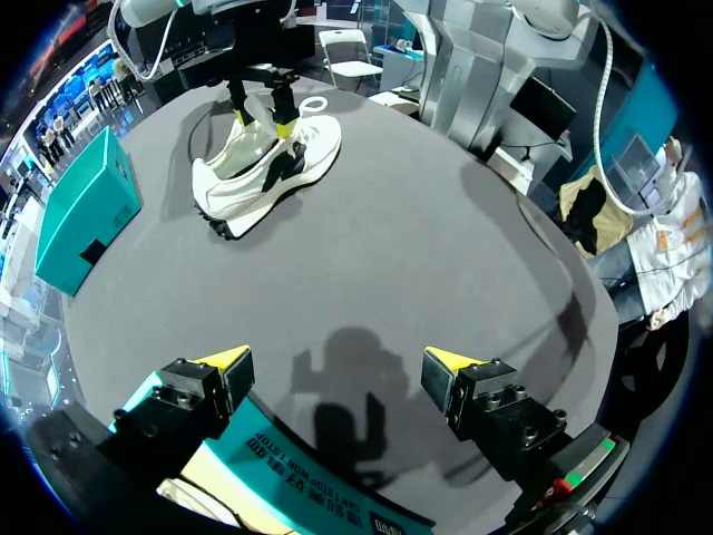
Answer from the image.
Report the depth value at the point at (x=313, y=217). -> 0.345 metres
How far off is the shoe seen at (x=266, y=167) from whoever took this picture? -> 0.284 metres
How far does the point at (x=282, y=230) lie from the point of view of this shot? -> 0.334 metres
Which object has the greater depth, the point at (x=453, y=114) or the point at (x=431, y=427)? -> the point at (x=453, y=114)
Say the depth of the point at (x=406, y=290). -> 0.306 metres
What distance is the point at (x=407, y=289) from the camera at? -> 0.307 metres
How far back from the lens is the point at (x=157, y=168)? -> 0.395 metres
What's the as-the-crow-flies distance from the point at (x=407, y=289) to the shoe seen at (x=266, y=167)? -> 0.249 metres
